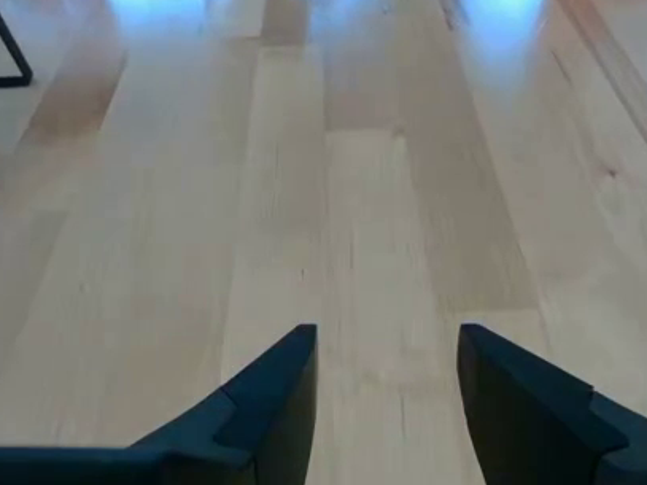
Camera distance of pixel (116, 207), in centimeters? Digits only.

27.9

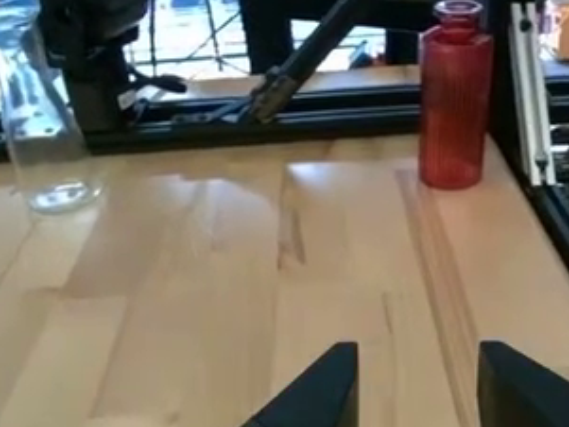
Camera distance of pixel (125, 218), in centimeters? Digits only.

48.7

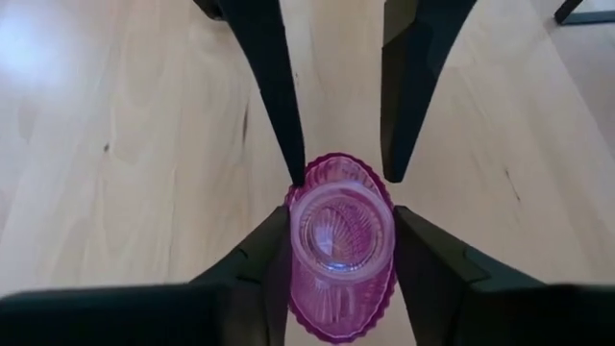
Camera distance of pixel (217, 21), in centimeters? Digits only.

22.5

